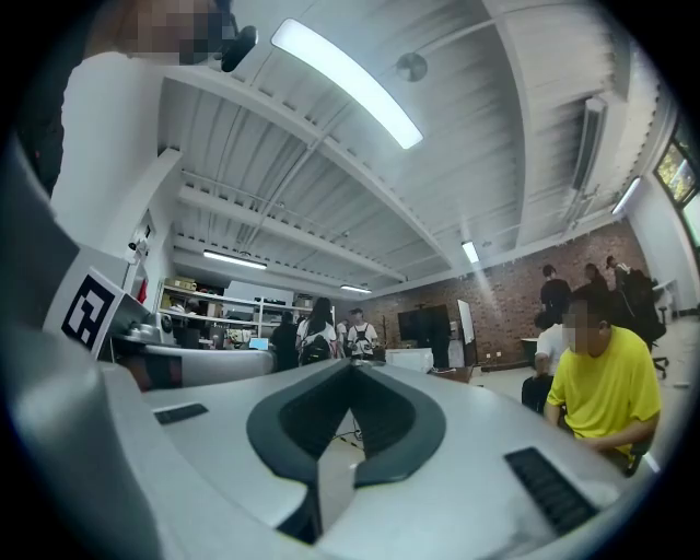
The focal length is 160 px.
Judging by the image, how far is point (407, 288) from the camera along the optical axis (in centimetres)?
495.5

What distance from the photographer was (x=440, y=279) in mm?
4280

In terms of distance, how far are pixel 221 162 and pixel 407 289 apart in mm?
5154

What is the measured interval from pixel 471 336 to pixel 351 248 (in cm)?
330.6

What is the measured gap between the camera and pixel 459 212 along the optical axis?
2310mm

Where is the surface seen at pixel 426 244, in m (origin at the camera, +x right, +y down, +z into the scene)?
(1.635, -0.637, 3.275)

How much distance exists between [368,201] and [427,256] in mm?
2380

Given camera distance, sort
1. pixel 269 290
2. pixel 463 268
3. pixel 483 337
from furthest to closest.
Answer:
1. pixel 269 290
2. pixel 463 268
3. pixel 483 337

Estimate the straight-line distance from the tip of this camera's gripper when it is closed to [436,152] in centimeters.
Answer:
212.0

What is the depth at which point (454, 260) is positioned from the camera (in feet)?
12.530

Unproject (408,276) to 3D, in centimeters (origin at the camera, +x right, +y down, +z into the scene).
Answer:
(184.1, 5.2, 490.8)

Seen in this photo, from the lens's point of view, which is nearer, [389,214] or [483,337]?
[389,214]

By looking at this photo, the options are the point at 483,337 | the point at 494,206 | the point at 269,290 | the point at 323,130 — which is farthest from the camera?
the point at 269,290

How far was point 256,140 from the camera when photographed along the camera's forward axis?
1230mm

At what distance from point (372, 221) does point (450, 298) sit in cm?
308.8

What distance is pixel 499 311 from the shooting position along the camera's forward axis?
2999 mm

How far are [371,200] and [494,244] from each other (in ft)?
10.683

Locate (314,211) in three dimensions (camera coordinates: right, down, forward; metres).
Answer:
(-0.504, -0.925, 2.309)

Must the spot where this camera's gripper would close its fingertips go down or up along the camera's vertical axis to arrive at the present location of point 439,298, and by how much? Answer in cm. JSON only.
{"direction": "down", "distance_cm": 59.8}

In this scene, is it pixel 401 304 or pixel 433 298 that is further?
pixel 401 304

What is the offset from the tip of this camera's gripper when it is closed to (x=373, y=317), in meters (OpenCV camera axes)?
(0.882, 1.479, 5.579)

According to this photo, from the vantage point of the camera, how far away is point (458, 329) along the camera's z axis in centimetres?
340.3

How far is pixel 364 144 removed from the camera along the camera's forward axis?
139.1cm

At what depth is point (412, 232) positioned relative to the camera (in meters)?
2.865

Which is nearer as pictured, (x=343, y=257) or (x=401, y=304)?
(x=343, y=257)

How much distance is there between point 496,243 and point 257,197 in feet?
15.644

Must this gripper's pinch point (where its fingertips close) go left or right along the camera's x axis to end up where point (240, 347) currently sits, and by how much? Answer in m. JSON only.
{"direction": "left", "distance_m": 1.268}
